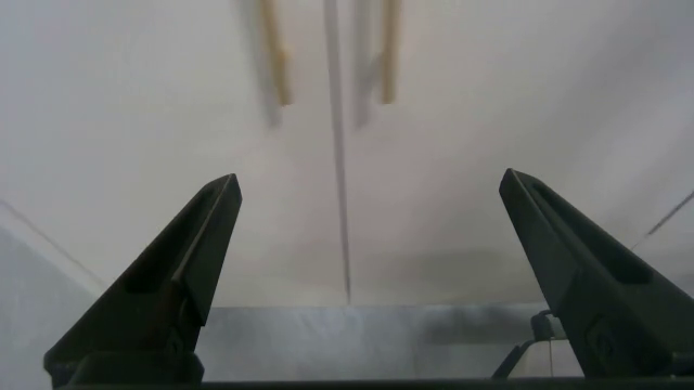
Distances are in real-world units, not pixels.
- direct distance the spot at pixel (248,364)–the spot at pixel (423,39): 0.714 m
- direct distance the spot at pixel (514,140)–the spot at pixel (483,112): 0.054 m
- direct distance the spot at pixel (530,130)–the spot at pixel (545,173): 0.075 m
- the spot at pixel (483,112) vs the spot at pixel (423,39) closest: the spot at pixel (423,39)
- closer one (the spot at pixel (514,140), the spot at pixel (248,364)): the spot at pixel (514,140)
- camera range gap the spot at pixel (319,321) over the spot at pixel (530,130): 0.458 m
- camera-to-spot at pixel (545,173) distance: 0.384 m
